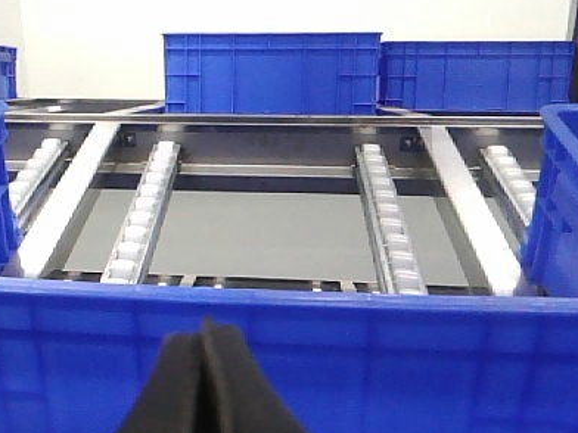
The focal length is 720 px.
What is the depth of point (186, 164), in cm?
111.4
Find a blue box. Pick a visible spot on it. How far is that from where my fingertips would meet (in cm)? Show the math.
Where the fingertips would meet: at (207, 385), depth ≈ 11.7 cm
Blue box: at (263, 74), depth ≈ 145.7 cm
Ahead = object depth − fingertip depth = 145.7 − 11.7 = 134.0 cm
Right of the fingertips ≈ 14.7 cm
Down from the fingertips ≈ -25.7 cm
Total distance = √(ahead² + right² + down²) = √(134.0² + 14.7² + (-25.7)²) = 137.2 cm
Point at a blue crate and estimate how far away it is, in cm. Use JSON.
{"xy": [456, 77], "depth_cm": 173.6}
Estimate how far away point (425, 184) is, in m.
1.005
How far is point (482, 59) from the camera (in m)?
1.723
